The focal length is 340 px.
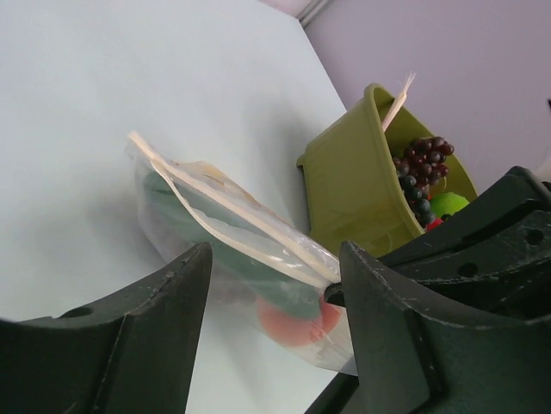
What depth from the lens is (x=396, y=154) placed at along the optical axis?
24.84 inches

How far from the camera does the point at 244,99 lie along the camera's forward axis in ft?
1.77

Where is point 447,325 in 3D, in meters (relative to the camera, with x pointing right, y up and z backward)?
(0.031, -0.022, -0.060)

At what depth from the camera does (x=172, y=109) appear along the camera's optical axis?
1.369ft

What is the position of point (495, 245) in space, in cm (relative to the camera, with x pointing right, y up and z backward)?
(10.1, -1.9, -15.4)

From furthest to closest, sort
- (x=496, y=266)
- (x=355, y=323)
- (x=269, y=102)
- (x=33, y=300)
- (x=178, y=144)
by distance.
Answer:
(x=269, y=102)
(x=178, y=144)
(x=33, y=300)
(x=496, y=266)
(x=355, y=323)

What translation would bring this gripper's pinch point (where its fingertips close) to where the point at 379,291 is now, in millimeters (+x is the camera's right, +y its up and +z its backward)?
(31, -7, 54)

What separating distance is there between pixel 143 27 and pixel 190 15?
11.4 centimetres

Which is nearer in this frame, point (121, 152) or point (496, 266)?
point (496, 266)

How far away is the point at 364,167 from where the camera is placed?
0.43 metres

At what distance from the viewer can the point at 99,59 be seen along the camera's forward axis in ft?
1.21

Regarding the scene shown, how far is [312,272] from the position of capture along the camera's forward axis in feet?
0.64

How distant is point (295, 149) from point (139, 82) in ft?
0.91

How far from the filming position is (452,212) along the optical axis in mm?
556

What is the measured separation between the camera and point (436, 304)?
0.08m

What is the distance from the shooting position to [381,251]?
1.389ft

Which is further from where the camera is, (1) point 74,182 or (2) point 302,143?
(2) point 302,143

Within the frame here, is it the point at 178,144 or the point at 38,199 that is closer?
the point at 38,199

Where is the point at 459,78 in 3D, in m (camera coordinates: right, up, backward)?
(0.379, 0.260, -0.694)

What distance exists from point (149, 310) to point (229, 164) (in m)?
0.38

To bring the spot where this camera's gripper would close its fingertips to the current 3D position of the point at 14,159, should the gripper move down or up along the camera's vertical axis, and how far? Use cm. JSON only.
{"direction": "up", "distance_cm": 5.4}

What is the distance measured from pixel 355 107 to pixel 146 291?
1.475ft

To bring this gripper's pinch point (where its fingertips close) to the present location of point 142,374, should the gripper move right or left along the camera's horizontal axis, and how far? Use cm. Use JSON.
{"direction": "left", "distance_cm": 2.9}

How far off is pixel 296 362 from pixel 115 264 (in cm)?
22.8

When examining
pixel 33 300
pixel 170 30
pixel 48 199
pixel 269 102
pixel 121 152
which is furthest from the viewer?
pixel 269 102

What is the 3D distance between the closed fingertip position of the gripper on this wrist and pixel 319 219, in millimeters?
341

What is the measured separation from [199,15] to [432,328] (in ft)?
1.96
